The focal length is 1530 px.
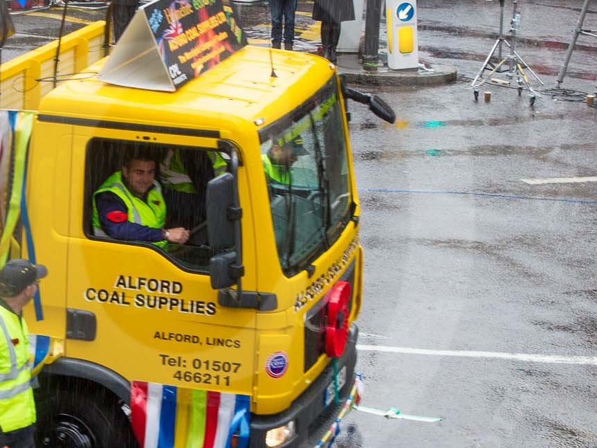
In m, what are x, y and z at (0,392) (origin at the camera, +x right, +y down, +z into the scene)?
(-1.32, 0.75, 6.73)

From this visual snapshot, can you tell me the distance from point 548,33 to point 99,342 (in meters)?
17.7

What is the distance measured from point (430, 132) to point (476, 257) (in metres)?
4.87

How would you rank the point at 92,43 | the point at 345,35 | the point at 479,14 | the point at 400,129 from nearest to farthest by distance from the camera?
the point at 92,43 < the point at 400,129 < the point at 345,35 < the point at 479,14

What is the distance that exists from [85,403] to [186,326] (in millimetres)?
694

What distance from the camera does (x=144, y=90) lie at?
7446 mm

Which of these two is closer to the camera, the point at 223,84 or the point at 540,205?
the point at 223,84

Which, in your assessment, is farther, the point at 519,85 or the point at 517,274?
the point at 519,85

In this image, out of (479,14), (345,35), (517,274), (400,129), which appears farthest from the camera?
(479,14)

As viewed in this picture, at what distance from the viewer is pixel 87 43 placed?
8712 mm

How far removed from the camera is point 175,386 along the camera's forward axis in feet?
24.4

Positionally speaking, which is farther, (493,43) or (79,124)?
(493,43)

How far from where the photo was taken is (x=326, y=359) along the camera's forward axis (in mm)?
8049

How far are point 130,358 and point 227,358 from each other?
1.58 feet

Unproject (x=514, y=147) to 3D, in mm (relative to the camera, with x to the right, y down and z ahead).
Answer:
(2316, -823, 16858)

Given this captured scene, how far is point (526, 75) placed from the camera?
19.8m

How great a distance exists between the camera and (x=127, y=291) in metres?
7.34

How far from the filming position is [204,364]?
738 cm

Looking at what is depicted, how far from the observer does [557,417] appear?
9558 mm

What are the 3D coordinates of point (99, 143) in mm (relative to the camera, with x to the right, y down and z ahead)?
(-951, -384, 7282)

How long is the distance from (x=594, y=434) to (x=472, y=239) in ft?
13.4

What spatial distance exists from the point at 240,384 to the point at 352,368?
4.42 feet

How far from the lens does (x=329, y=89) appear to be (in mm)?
8342
